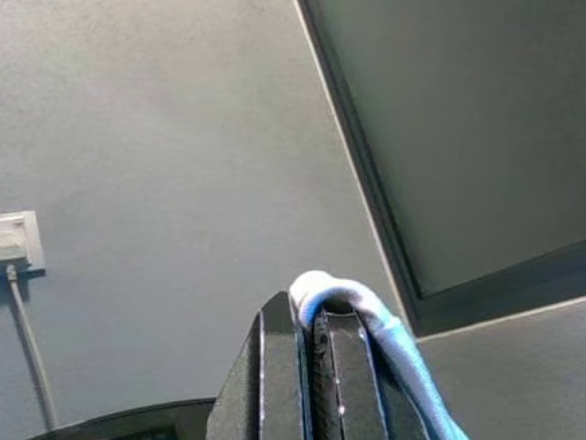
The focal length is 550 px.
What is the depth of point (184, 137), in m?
0.896
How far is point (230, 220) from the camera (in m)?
0.883
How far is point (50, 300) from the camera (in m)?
0.724
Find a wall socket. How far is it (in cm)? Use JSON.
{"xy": [3, 245], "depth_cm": 72.0}
